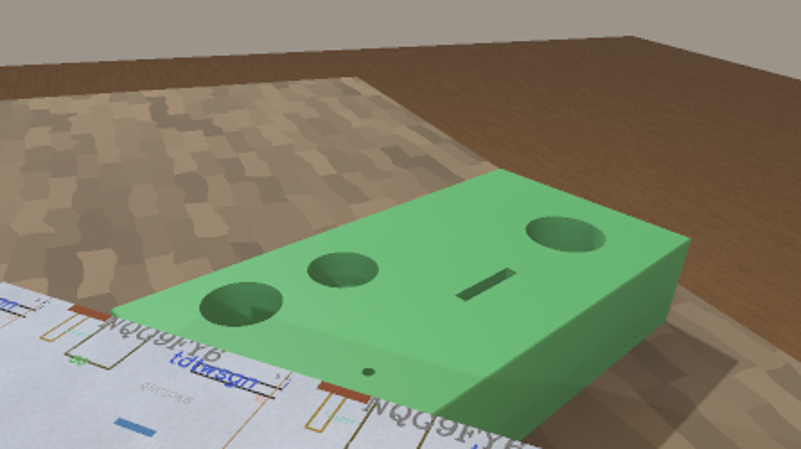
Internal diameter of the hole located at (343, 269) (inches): 1.1 inches
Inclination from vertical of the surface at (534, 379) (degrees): 0°
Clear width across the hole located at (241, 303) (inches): 1.2 inches
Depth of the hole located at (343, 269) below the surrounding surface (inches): 0.5 inches
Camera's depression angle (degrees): 26°
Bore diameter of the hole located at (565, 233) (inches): 1.4 inches
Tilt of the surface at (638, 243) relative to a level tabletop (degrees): 0°
